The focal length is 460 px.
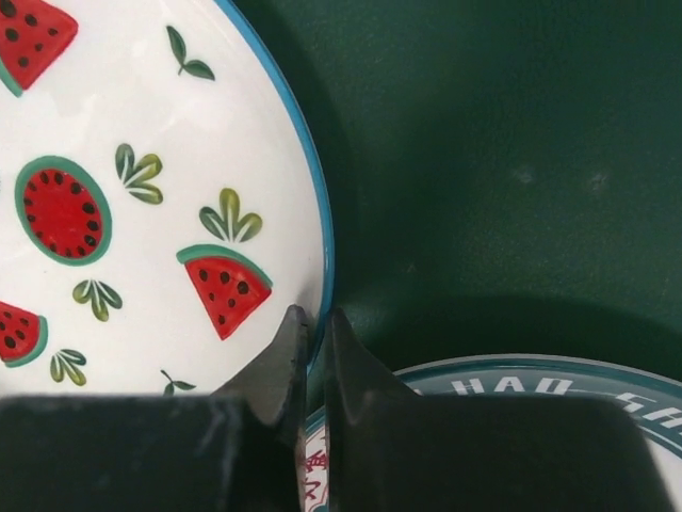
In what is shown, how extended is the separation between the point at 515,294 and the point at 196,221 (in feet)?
0.350

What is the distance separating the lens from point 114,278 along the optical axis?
0.170 meters

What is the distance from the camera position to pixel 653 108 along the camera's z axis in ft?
0.402

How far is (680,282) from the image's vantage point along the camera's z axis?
13.6cm

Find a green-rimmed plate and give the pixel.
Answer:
[551, 389]

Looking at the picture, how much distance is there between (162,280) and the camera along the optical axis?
0.543 feet

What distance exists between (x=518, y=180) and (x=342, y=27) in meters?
0.067

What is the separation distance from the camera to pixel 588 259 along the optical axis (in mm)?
139

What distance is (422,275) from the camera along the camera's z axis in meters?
0.152

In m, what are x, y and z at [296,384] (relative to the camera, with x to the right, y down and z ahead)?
(-0.008, 0.023, 0.083)

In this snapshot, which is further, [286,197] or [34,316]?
[34,316]

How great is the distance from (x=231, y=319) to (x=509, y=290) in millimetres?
95

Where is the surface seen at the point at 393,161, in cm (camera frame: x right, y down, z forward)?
(1.6, -2.9, 14.1)

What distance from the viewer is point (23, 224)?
0.171m

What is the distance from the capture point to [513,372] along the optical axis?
143 millimetres

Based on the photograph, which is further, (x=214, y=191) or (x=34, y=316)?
(x=34, y=316)

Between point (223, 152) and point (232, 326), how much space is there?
0.205ft

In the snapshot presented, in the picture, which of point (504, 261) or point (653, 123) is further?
point (504, 261)
